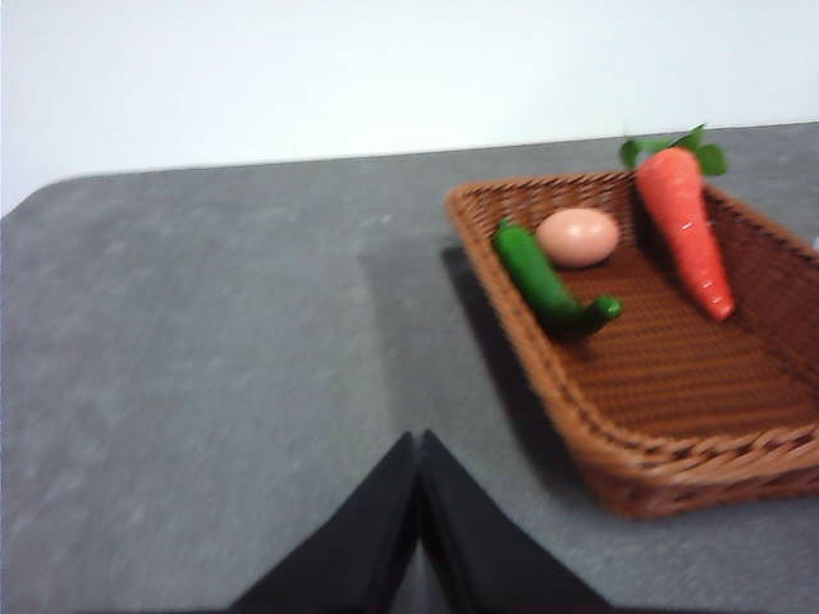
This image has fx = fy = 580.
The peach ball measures 58 mm across.
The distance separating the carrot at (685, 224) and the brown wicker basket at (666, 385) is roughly 132 mm.
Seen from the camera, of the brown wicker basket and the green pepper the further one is the green pepper.
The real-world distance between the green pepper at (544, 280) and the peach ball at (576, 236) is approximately 64 mm.
